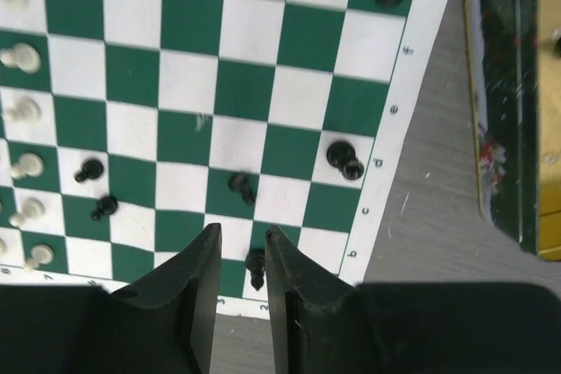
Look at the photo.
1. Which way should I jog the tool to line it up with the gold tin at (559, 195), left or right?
right
